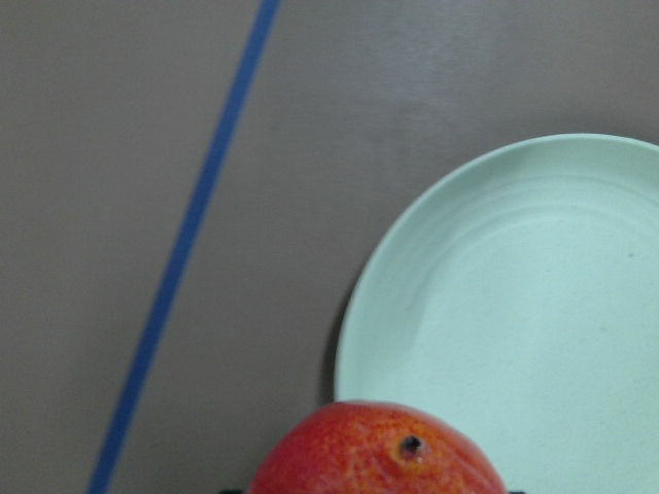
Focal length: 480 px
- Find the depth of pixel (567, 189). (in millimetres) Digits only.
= 248
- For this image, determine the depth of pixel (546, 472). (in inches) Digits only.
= 9.6
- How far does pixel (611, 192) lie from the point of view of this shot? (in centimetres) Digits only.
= 24.8
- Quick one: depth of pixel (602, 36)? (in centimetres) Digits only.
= 26.3
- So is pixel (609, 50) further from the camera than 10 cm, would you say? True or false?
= true
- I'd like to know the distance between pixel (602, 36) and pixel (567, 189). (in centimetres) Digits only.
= 9.3
